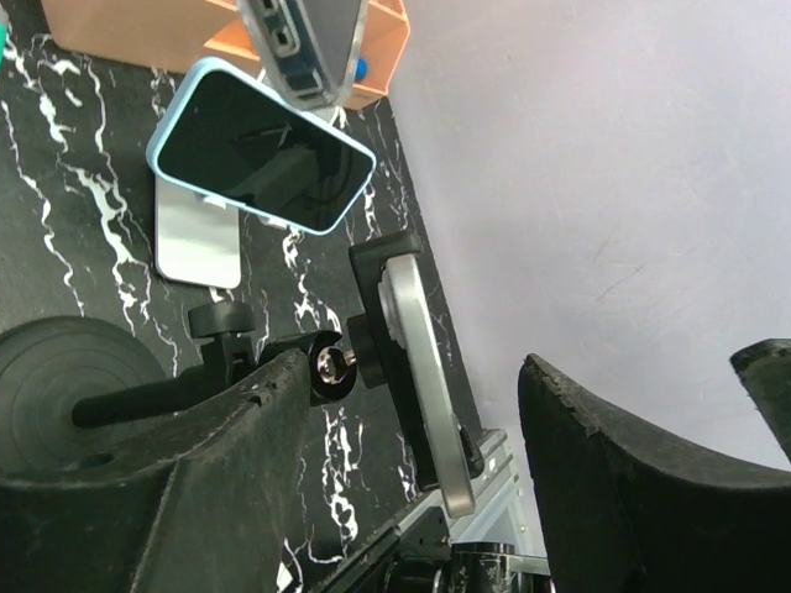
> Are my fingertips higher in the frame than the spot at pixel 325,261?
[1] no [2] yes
1
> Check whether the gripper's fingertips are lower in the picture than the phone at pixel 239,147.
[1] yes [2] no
1
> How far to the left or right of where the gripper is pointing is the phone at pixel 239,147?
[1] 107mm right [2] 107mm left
2
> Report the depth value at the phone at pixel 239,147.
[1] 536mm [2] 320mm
2
